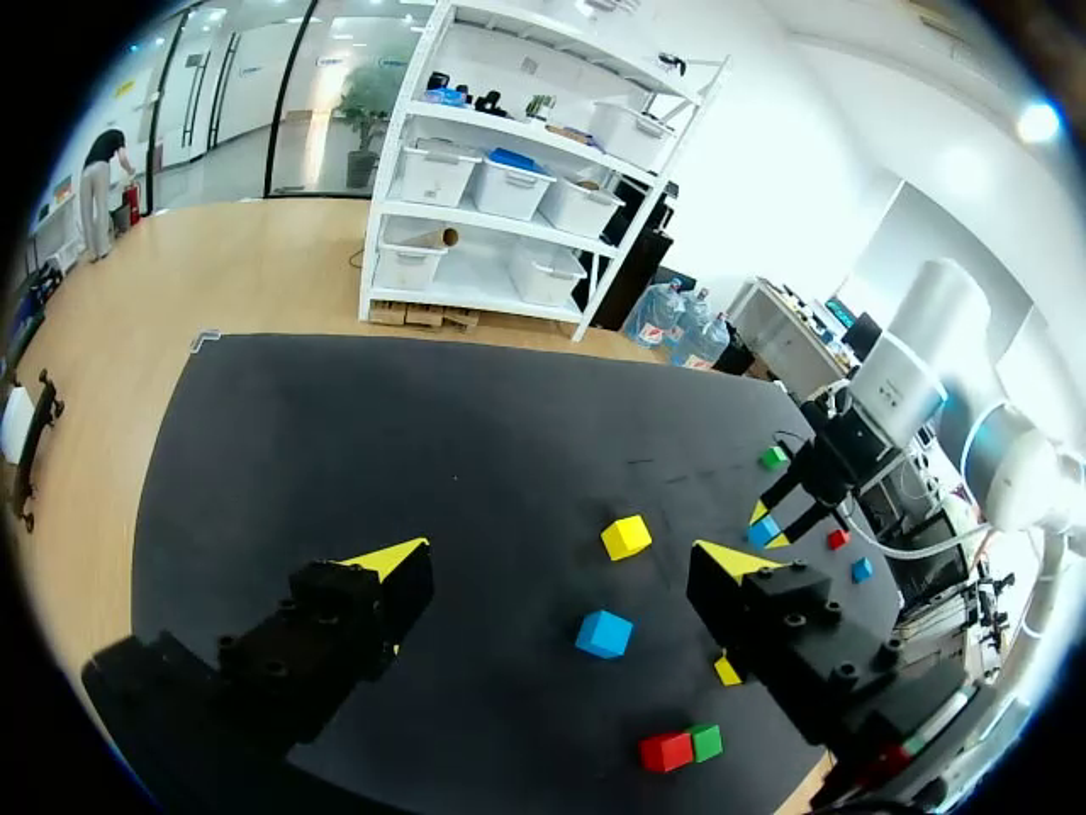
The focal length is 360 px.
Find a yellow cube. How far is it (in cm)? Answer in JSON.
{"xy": [628, 535], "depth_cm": 30.2}
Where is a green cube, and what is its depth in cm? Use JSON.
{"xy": [774, 457], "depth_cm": 51.6}
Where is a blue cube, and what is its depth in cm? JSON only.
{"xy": [604, 632], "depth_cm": 23.2}
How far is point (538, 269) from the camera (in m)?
1.52
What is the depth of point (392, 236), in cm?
125.1
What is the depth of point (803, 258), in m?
2.30
